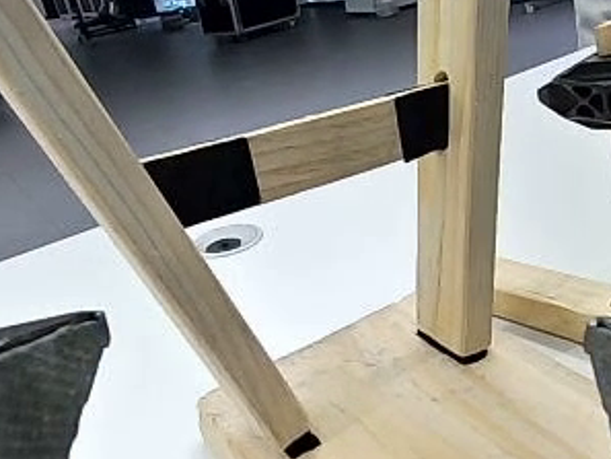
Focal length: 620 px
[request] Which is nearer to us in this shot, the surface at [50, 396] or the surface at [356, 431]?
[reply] surface at [50, 396]
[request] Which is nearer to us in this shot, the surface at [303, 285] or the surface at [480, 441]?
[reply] surface at [480, 441]
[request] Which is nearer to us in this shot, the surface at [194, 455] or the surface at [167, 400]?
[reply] surface at [194, 455]
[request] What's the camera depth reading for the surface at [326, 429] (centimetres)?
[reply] 25.1
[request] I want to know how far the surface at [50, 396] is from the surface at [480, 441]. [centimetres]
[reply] 18.6
